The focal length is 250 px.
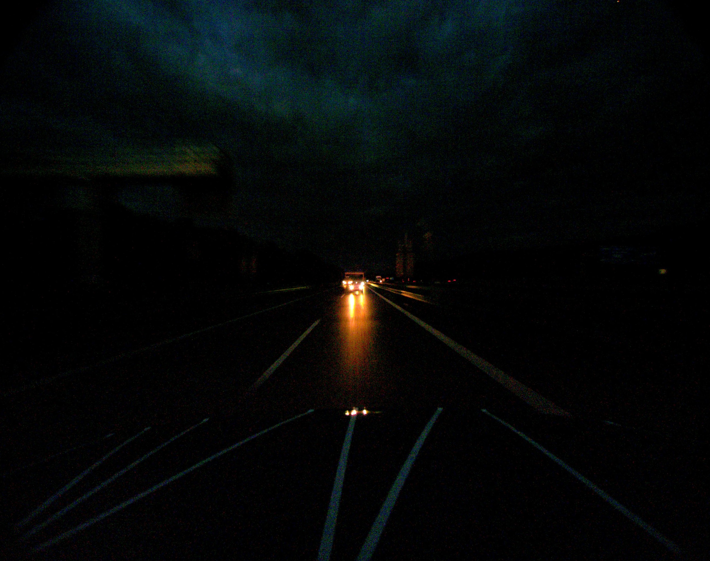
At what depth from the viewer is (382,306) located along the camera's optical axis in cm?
1496

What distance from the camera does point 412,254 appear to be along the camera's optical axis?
24.9 metres

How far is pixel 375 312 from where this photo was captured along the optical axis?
41.0 ft

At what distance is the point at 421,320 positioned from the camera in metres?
9.79

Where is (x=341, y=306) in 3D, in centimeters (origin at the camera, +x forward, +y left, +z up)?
(1605, 94, -147)

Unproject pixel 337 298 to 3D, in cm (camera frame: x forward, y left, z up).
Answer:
(2288, 177, -136)

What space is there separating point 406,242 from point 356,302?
9.78m

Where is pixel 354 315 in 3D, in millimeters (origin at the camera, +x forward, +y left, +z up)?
(11522, 101, -1501)

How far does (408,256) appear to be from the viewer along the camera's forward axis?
978 inches

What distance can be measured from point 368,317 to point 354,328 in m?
2.19

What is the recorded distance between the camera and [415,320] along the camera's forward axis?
9875mm

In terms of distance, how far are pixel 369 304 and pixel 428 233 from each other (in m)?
6.01

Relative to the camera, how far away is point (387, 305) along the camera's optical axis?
1586 cm

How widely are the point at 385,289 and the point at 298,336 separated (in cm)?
2040

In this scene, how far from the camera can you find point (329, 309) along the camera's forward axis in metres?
14.3

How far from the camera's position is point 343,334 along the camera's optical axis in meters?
7.76

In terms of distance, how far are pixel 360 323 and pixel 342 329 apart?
1125 millimetres

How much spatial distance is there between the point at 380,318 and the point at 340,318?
5.75ft
